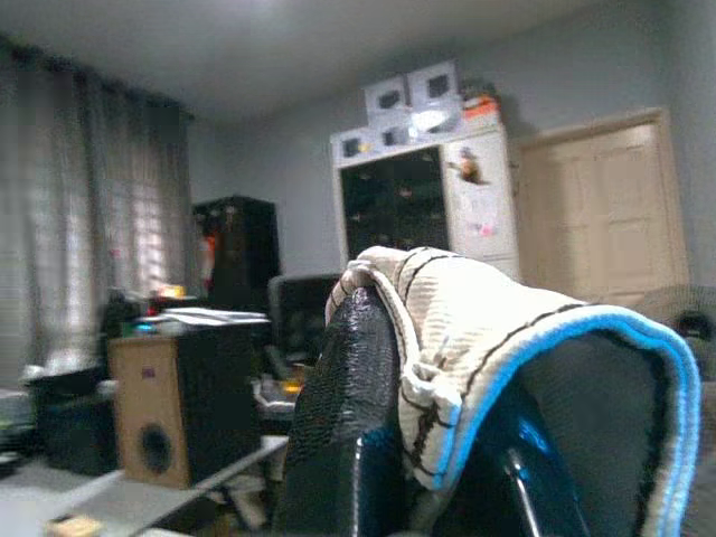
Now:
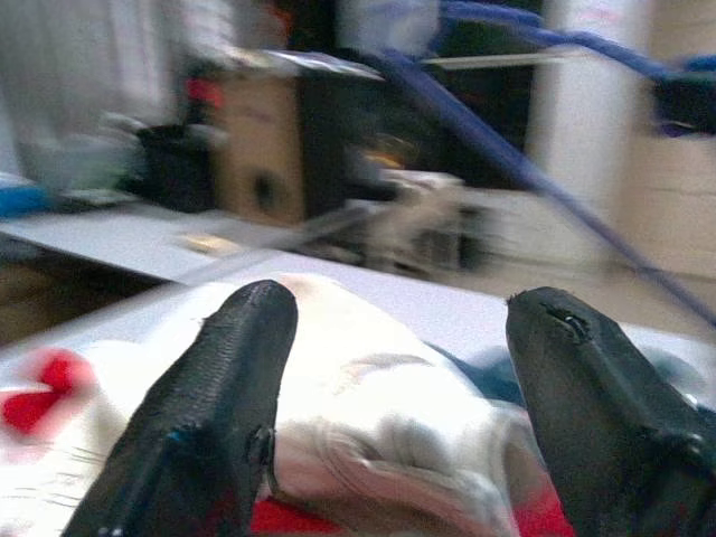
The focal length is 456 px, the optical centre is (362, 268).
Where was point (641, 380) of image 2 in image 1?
on the gripper
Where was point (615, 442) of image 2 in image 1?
on the gripper
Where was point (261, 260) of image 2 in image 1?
out of view
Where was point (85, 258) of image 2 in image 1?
out of view
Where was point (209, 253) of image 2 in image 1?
out of view
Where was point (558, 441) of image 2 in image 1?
on the gripper
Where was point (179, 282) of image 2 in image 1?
out of view
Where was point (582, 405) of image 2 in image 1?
on the gripper
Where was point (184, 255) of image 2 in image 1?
out of view
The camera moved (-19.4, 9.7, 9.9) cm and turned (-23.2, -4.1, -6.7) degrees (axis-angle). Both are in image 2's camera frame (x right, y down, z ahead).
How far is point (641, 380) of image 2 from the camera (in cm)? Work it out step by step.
In image 1: it moves with the camera, so can't triangulate
Depth by eye ~ 6.5 cm
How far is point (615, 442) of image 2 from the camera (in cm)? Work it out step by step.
In image 1: it moves with the camera, so can't triangulate
Depth by eye ~ 6.3 cm
